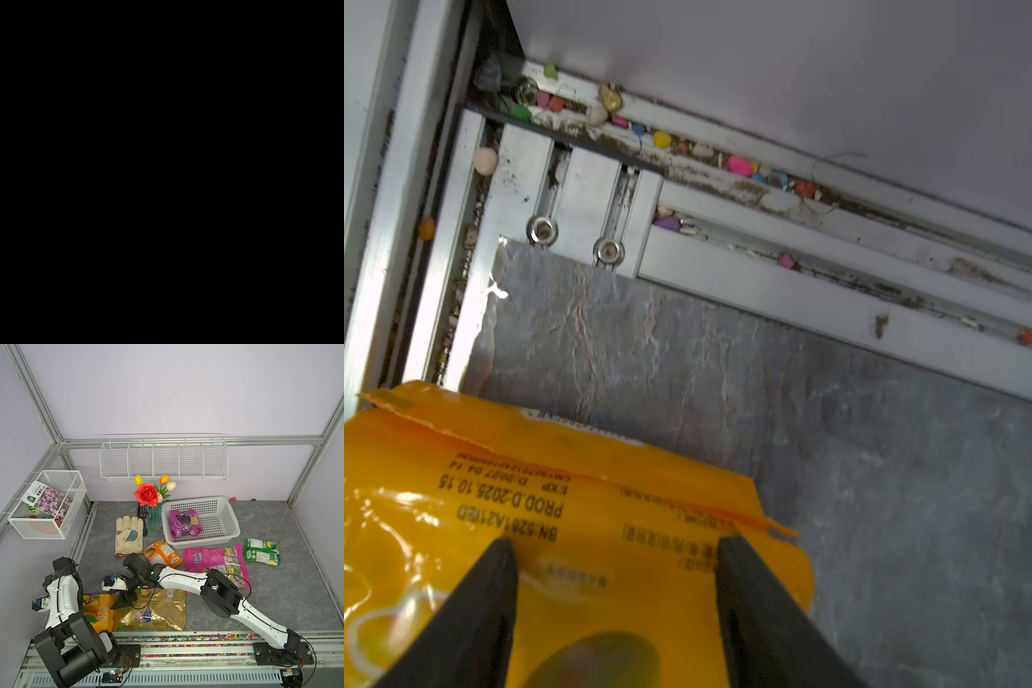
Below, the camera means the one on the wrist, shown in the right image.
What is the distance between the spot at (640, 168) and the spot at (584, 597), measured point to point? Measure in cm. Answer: The distance is about 15 centimeters.
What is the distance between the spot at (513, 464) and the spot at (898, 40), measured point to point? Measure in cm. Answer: The distance is about 17 centimeters.
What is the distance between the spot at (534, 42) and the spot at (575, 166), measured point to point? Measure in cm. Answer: The distance is about 6 centimeters.
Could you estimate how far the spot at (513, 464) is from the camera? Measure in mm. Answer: Maybe 99 millimeters.
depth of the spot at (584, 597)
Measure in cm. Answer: I'd say 9 centimeters.
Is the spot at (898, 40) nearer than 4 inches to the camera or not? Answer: no
